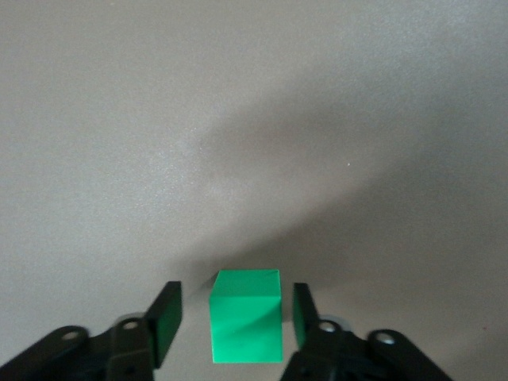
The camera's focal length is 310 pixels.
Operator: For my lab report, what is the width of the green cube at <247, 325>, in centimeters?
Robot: 3.5 cm
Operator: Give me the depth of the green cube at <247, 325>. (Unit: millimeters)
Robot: 150 mm
